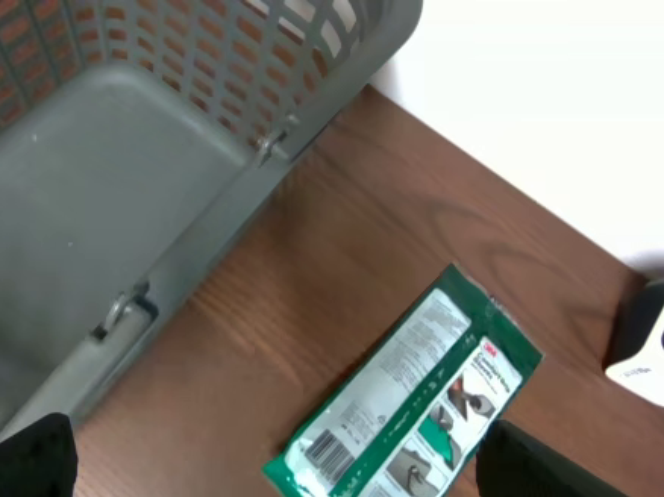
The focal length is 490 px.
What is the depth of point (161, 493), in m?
0.419
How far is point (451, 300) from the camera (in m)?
0.521
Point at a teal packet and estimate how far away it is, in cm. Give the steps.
Pixel: (364, 470)
Edges: (356, 372), (462, 468)
Apparent span = sqrt((462 - 356)**2 + (468 - 372)**2) = 143 px
True span ~ 13.2 cm
Distance = focal length * true span / apparent span = 490 * 13.2 / 143 = 45.2 cm
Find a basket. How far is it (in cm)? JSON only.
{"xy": [112, 120], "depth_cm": 50.5}
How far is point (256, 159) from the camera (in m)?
0.223
